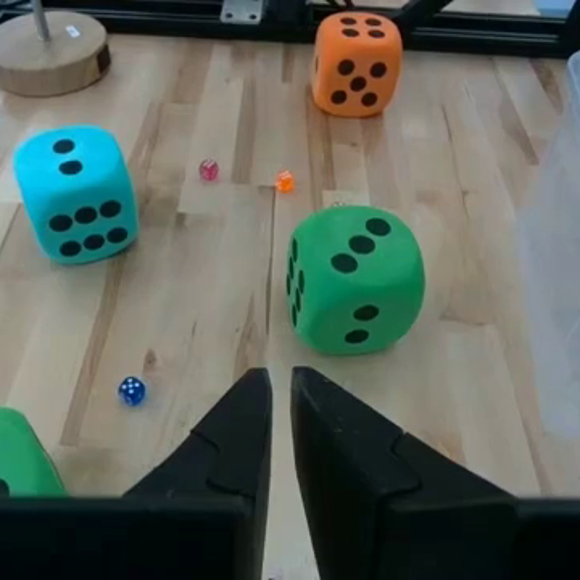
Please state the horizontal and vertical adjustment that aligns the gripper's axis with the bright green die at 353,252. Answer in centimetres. right: 6.5, then down: 3.4
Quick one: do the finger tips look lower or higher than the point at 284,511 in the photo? higher
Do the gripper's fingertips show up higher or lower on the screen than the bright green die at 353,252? lower
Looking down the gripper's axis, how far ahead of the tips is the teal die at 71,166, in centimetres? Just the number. 29.9
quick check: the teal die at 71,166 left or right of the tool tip left
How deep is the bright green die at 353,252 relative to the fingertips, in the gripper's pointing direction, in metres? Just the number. 0.230
